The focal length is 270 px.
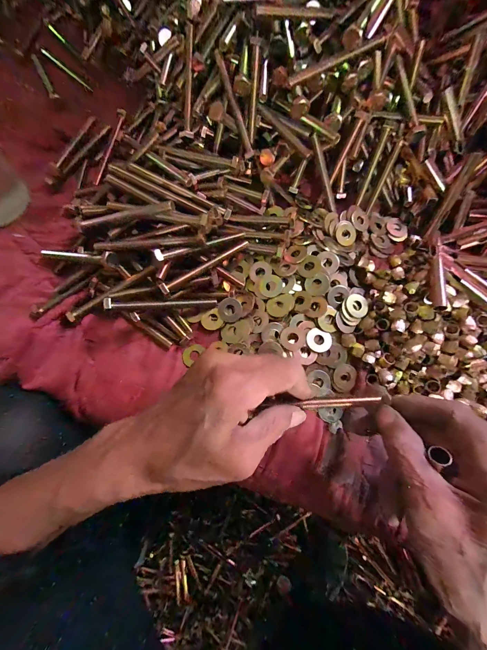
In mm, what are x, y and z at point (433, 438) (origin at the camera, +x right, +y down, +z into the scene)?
(130, 77, 187)

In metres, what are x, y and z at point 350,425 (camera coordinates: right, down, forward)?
(0.102, 0.096, 0.263)

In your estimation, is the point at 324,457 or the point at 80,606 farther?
the point at 80,606

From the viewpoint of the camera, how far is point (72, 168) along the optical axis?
0.330 m

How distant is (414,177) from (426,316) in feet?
0.571

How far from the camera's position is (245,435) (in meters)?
0.168

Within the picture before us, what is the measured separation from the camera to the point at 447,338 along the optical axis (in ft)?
0.852

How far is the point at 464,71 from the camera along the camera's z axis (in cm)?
28.6

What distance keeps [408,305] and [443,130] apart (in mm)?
205

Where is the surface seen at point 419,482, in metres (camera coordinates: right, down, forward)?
(0.105, 0.094, 0.164)

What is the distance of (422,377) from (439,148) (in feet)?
0.836

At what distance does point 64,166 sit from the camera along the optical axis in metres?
0.324

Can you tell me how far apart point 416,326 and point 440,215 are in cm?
13.3

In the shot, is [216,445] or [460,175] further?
[460,175]

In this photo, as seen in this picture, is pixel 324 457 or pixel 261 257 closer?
pixel 324 457

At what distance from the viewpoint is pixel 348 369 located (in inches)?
10.78

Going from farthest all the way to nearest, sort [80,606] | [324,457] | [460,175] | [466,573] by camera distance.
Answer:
1. [80,606]
2. [460,175]
3. [324,457]
4. [466,573]

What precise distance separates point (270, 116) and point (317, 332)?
0.233 meters

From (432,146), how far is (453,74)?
69 millimetres

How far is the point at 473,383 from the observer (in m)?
0.261

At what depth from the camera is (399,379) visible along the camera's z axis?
270 mm

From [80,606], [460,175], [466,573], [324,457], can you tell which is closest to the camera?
[466,573]

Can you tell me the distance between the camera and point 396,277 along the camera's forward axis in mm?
289
